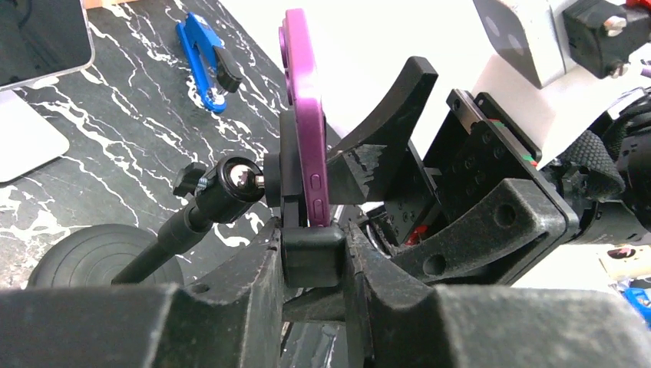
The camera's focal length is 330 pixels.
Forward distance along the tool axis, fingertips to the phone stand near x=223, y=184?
31 mm
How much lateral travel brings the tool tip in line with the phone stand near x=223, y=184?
left by 49 mm
